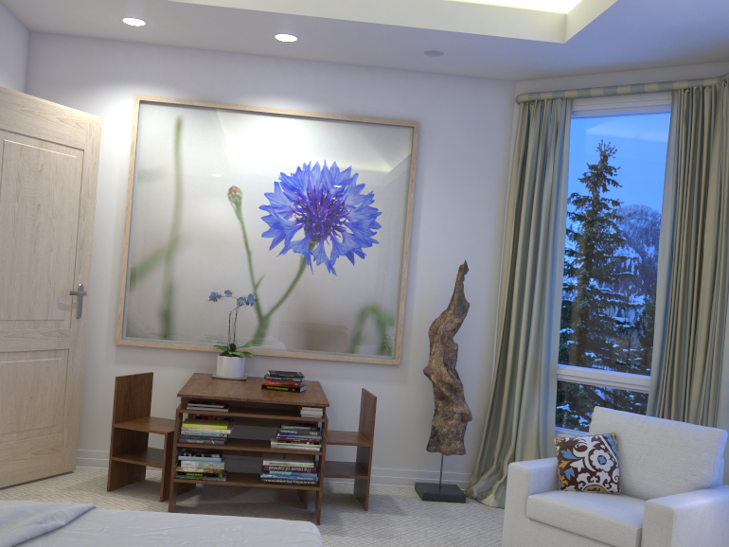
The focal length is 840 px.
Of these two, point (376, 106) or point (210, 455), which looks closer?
point (210, 455)

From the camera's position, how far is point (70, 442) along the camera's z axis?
4.65 meters

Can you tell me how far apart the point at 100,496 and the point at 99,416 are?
699 mm

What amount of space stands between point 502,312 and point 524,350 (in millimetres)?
283

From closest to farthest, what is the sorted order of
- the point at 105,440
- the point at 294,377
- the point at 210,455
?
1. the point at 210,455
2. the point at 294,377
3. the point at 105,440

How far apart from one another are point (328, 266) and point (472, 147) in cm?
113

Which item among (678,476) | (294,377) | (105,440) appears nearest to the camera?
(678,476)

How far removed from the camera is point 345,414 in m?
5.02

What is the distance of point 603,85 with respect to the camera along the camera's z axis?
481 centimetres

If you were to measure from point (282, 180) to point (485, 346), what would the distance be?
1.58 meters

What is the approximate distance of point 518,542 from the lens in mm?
3693

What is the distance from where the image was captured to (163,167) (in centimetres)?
490

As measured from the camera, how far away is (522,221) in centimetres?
496

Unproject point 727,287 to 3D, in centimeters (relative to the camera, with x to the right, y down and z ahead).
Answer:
(178, 7, 416)

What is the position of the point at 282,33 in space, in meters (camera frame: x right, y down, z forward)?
(-0.44, -1.28, 4.50)

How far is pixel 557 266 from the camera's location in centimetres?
487

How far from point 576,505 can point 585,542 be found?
151 millimetres

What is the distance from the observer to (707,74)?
447 centimetres

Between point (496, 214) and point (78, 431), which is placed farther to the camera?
point (496, 214)

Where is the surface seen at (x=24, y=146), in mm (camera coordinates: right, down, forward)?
(-1724, -645, 4221)

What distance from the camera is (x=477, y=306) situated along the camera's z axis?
5110 millimetres

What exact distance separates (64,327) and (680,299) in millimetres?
3308

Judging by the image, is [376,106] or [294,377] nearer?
[294,377]
